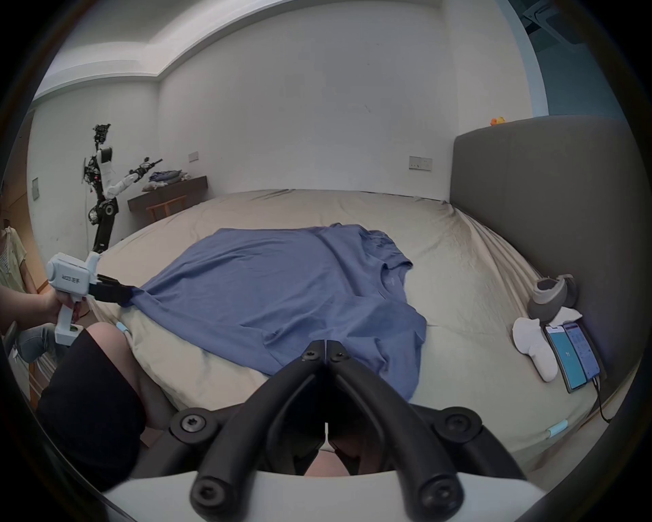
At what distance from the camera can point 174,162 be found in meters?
1.64

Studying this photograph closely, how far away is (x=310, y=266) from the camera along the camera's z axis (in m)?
0.44

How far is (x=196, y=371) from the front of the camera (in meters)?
0.20

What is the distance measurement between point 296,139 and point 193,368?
1.56 m

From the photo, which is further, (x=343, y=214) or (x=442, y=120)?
(x=442, y=120)

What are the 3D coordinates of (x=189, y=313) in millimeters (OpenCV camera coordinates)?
(-261, 99, 300)

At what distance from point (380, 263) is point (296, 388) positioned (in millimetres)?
372

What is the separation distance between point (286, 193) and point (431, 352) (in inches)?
53.71

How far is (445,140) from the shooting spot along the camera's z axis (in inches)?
40.38

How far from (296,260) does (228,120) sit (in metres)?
1.75

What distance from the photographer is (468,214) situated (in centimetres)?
88.7

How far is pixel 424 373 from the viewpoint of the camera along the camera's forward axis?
0.20 meters

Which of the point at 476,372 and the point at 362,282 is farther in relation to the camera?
the point at 362,282

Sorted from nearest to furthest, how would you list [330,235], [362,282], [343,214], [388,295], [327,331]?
[327,331]
[388,295]
[362,282]
[330,235]
[343,214]

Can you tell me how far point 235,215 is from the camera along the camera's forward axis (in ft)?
2.96

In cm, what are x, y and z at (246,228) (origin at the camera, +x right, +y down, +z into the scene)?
(-31.1, -12.8, 70.3)

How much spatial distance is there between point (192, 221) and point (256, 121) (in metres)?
1.05

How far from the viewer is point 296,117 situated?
1.22 metres

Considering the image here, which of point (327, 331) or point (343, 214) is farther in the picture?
point (343, 214)

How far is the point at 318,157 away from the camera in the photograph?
4.417ft

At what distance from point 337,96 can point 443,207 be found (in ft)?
3.55

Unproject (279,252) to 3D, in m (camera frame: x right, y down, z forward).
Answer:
(-0.123, -0.023, 0.505)

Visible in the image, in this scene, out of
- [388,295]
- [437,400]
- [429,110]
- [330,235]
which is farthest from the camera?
[429,110]
